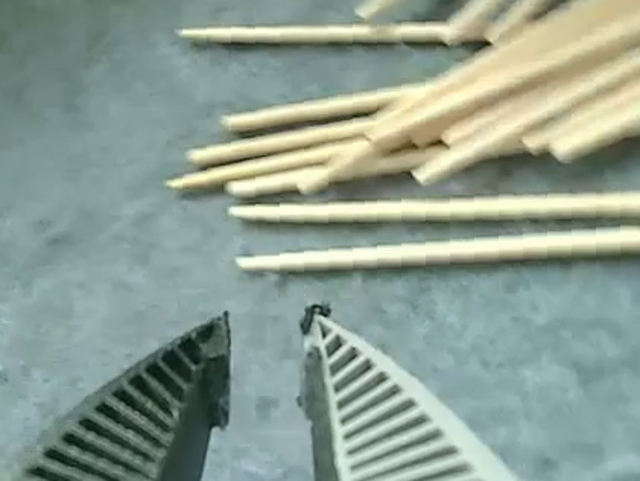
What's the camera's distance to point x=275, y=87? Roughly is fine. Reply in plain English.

Depth: 25 cm.

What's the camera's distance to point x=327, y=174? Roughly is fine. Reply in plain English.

Depth: 23 cm.

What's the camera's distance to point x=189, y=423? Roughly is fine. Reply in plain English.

Depth: 11 cm.

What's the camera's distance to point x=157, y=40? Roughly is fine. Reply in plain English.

Depth: 28 cm.

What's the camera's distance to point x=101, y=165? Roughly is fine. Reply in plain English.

Depth: 28 cm.

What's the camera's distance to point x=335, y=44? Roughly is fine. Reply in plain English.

Depth: 25 cm.

